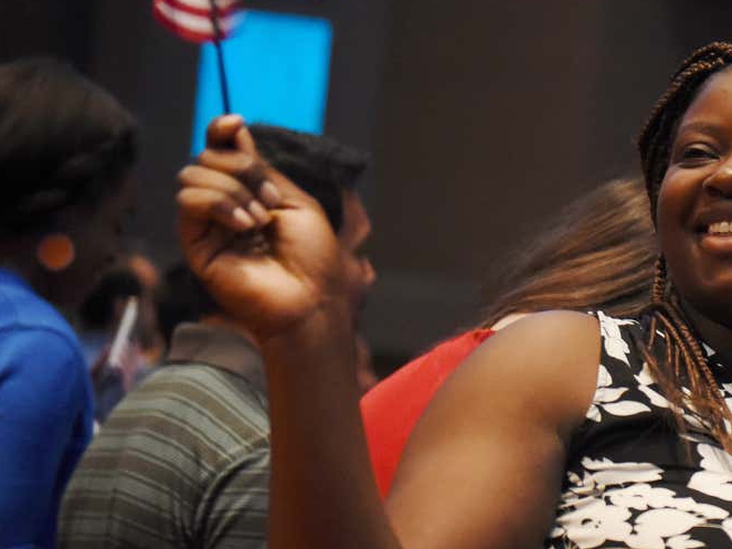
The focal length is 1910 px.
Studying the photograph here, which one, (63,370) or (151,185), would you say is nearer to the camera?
(63,370)

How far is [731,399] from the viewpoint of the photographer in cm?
170

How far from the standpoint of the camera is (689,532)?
60.2 inches

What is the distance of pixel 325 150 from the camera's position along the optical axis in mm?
2939

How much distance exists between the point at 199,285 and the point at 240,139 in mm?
1736

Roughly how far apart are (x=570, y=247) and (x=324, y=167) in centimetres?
59

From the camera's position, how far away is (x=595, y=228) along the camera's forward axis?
2461 millimetres

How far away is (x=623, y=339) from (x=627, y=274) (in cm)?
72

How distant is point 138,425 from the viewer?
2693 millimetres

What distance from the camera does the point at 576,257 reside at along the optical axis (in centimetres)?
244

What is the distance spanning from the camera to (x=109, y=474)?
267cm

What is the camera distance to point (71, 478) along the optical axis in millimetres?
2775

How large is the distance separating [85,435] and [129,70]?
5.49 m

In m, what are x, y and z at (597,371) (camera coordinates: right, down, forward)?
(0.20, 0.08, 1.63)

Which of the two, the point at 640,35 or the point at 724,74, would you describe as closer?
the point at 724,74

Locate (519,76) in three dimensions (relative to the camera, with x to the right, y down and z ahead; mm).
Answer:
(628, -811, 7807)

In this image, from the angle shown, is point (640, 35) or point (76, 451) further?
point (640, 35)

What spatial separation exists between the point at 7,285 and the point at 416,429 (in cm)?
157

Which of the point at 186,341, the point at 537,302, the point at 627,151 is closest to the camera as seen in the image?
the point at 537,302

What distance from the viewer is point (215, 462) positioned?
104 inches

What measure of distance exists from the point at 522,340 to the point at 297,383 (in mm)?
338

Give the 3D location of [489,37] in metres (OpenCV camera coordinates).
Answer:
(0.51, -0.98, 7.89)

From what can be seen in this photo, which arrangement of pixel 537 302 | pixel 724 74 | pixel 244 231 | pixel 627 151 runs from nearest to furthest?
pixel 244 231 < pixel 724 74 < pixel 537 302 < pixel 627 151
